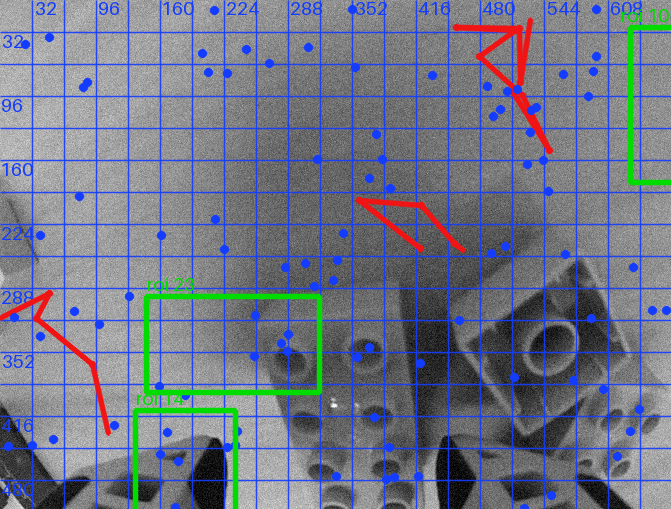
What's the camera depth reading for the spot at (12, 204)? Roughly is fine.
roughly 113 millimetres
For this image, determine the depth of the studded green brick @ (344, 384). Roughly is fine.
roughly 83 millimetres
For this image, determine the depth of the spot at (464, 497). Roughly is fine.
roughly 70 millimetres
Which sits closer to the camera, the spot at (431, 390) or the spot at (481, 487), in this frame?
the spot at (481, 487)
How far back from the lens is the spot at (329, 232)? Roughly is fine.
roughly 96 millimetres
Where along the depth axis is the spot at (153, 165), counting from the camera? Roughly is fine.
roughly 100 millimetres
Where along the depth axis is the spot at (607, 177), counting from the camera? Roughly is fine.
roughly 80 millimetres
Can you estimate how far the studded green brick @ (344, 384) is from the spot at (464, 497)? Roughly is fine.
roughly 37 millimetres
